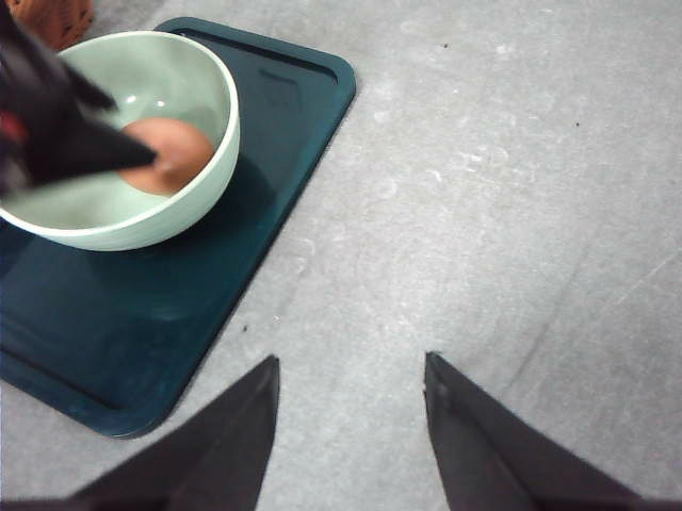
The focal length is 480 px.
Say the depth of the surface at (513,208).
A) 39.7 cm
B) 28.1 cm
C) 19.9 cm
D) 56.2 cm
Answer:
B
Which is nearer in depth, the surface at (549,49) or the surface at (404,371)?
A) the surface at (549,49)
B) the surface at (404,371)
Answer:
B
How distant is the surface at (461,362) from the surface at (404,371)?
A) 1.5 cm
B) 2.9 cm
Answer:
B
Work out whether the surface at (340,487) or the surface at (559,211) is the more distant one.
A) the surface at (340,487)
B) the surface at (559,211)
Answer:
B
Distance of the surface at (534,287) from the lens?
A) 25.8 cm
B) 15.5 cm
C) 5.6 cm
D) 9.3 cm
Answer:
A
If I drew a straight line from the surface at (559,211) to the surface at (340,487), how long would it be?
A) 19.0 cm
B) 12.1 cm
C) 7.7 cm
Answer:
A
